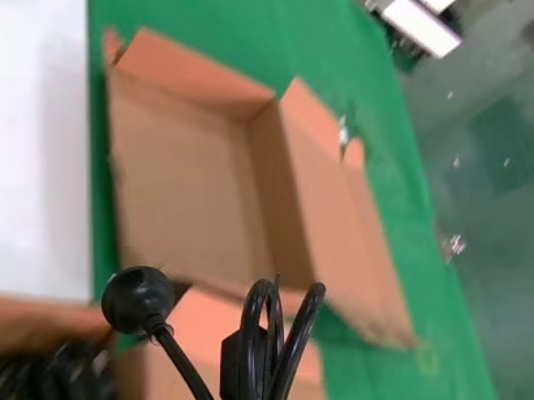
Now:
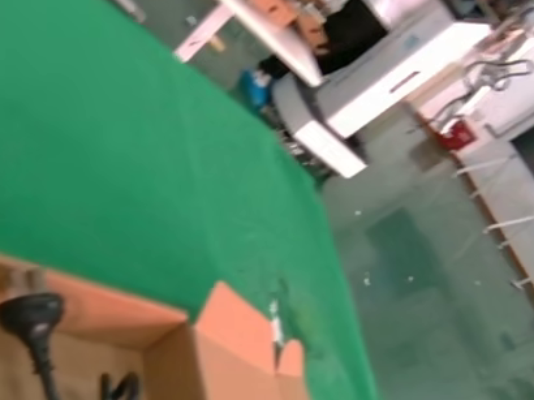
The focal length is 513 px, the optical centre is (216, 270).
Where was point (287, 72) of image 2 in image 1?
out of view
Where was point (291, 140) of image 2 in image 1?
[379, 19]
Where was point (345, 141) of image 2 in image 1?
[439, 16]
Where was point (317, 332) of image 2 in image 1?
[379, 145]
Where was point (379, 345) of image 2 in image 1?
[469, 229]
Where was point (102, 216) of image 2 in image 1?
[213, 40]
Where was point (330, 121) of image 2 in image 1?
out of view
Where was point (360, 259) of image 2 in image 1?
[453, 145]
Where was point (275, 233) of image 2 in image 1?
[346, 69]
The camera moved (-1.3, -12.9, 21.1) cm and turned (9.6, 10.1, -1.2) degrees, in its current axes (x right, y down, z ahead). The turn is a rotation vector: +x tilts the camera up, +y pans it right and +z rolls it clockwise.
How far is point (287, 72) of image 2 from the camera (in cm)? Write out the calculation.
Same point in image 1: out of view, so can't triangulate
Estimated depth: about 294.4 cm
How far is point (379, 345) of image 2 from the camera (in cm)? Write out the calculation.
Same point in image 1: (469, 229)
Lens distortion: small
With the camera's turn undone = (469, 229) rotated by (-9.6, -10.1, 1.2) degrees = (365, 319)
Shift in y = 319 - 345 = -26 px
Pixels from centre = 319 - 270 = 49 px
Depth = (focal length * move down - pixels from centre * move ahead) / shift = (513 * (-12.9) - 49 * 21.1) / (-26) = (-6617.7 - 1033.9) / (-26) = -7651.6 / (-26) = 294.3 cm
